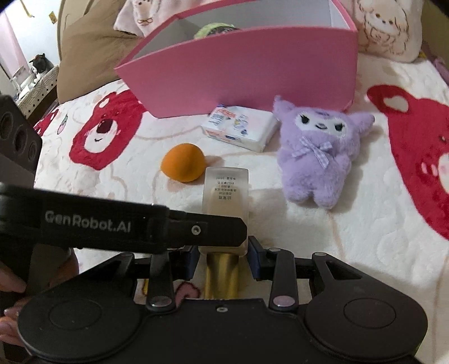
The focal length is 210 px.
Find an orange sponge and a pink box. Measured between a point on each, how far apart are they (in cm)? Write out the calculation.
Orange sponge: pixel (182, 162), depth ~ 19.5 cm
Pink box: pixel (247, 73), depth ~ 18.4 cm
Gap in the image plane ~ 11.1 cm
Depth gap = 19.5 - 18.4 = 1.1 cm
Straight-line distance = sqrt(gap in the image plane**2 + depth gap**2) = sqrt(11.1**2 + 1.1**2) = 11.2 cm
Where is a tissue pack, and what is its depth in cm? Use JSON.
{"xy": [240, 127], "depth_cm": 20.8}
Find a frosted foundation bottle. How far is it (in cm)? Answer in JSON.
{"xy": [226, 199], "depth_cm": 13.4}
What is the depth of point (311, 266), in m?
0.08
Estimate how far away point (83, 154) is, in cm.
32.6
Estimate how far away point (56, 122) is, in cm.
51.2
